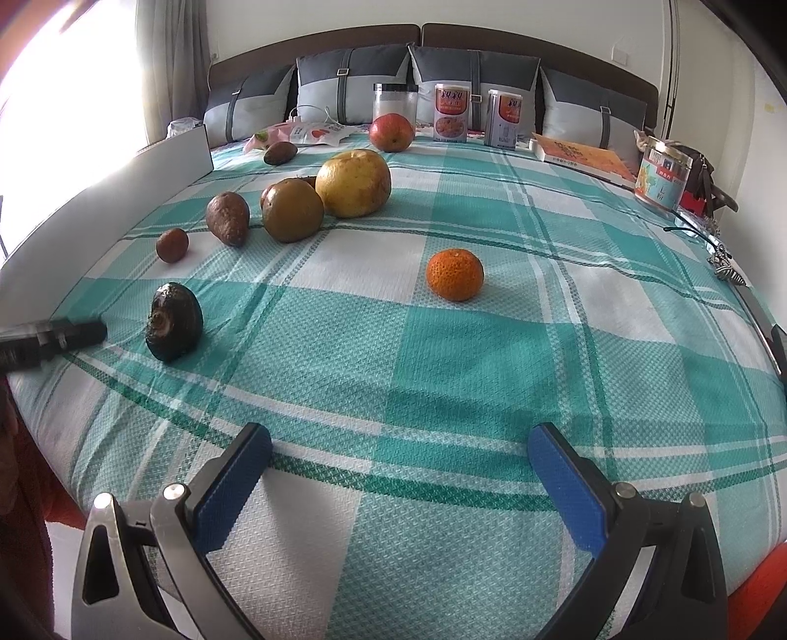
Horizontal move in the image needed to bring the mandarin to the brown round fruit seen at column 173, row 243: left.
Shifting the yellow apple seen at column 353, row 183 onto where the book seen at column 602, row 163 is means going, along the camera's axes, 430 millimetres right, 221 millimetres up and 203 millimetres forward.
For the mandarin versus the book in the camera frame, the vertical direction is down.
